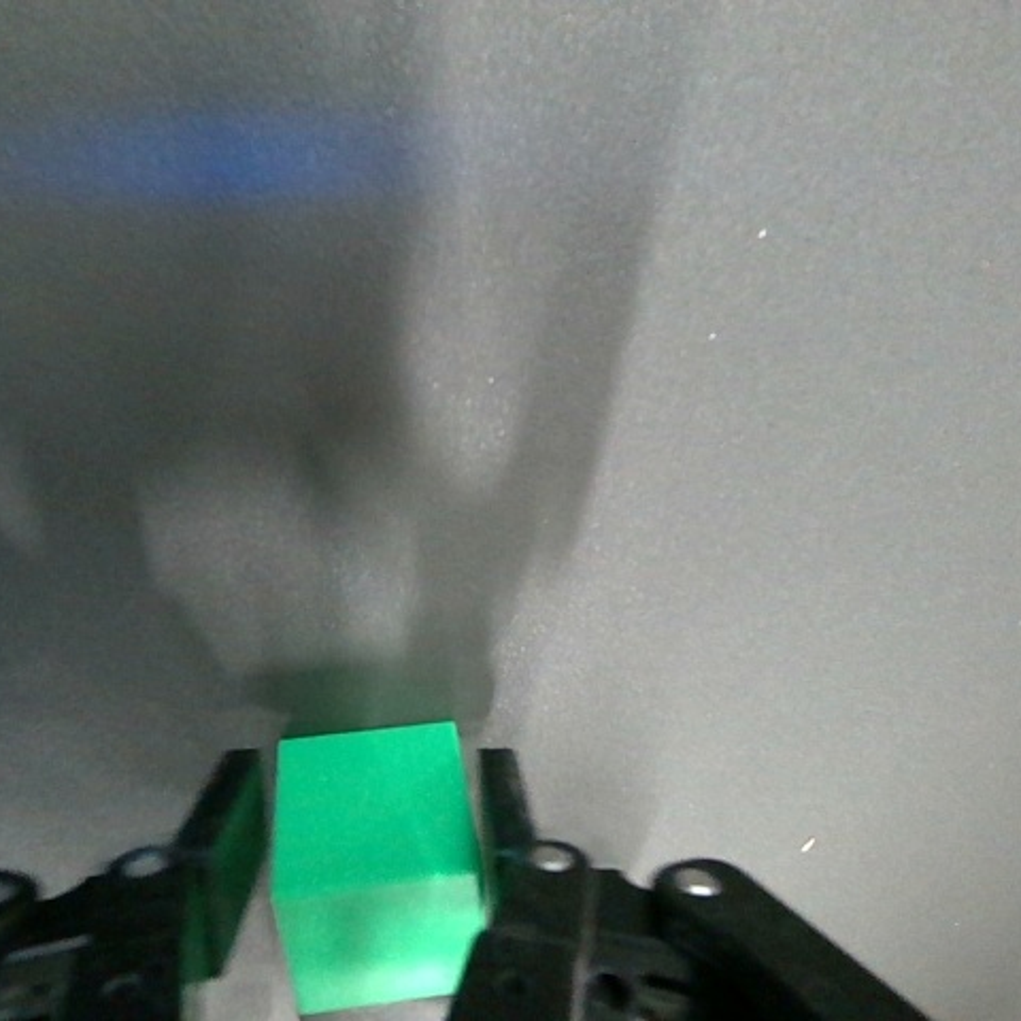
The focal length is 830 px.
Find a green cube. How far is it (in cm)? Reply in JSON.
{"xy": [377, 892], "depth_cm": 12.8}
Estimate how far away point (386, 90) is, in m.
0.099
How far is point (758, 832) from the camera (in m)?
0.192
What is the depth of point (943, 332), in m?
0.125
